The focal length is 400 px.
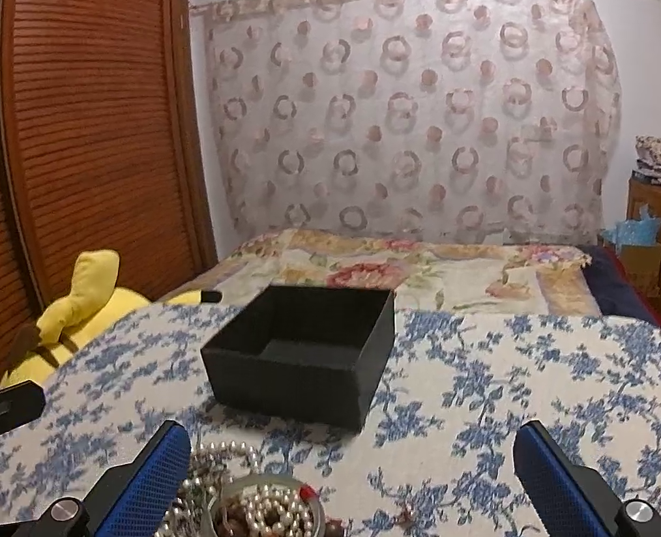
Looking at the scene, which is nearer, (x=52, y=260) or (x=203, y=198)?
(x=52, y=260)

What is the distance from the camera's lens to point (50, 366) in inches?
22.42

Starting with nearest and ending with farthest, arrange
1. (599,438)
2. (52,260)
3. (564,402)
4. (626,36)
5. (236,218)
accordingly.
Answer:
(599,438)
(564,402)
(52,260)
(626,36)
(236,218)

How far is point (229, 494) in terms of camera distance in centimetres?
20.6

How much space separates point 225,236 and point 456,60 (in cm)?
172.0

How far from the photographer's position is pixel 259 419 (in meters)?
0.300

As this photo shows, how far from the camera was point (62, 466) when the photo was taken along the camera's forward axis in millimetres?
250

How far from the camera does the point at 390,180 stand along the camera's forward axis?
216.5 cm

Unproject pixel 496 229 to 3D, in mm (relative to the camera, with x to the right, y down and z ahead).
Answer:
(912, -231, 2092)

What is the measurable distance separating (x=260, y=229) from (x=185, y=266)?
1.061 m

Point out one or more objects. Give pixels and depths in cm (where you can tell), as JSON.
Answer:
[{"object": "empty square black box", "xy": [301, 354]}, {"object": "blue-flowered bedspread", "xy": [548, 397], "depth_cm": 27.5}]

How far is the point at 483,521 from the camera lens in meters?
0.186

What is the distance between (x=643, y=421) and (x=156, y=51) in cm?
156.7

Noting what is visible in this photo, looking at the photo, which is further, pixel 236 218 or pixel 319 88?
pixel 236 218

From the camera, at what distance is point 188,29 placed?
197.8 cm

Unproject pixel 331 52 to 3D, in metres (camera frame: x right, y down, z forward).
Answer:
(-0.009, -1.200, 1.998)

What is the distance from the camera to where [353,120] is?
2104 mm

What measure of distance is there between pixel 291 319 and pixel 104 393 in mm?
212
